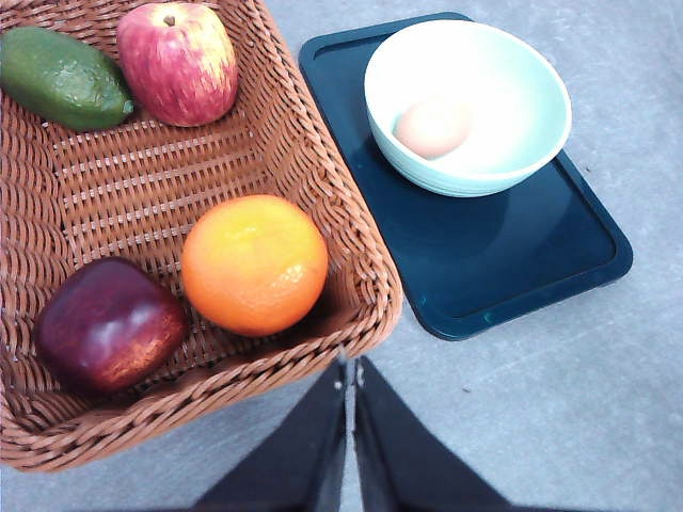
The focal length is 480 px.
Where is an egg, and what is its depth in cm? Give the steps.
Pixel: (434, 125)
Edge pixels: (414, 103), (457, 146)
Span in the image = sqrt((457 - 414)^2 + (146 - 103)^2) = 61 px
Real span ≈ 4.8 cm
Depth = focal length * real span / span in the image = 480 * 4.8 / 61 = 37.8 cm
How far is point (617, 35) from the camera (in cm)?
46.0
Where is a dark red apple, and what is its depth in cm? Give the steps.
Pixel: (110, 325)
Edge pixels: (63, 285), (149, 371)
Span in the image = sqrt((149 - 63)^2 + (371 - 285)^2) = 122 px
Real span ≈ 5.7 cm
Depth = focal length * real span / span in the image = 480 * 5.7 / 122 = 22.4 cm
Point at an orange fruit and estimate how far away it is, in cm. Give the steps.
Pixel: (254, 251)
Edge pixels: (181, 265), (327, 265)
Span in the image = 327 - 181 = 146 px
Real span ≈ 7.3 cm
Depth = focal length * real span / span in the image = 480 * 7.3 / 146 = 24.0 cm
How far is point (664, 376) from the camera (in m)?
0.311
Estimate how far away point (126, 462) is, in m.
0.253
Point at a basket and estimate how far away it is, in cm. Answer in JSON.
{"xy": [122, 191], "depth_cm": 31.5}
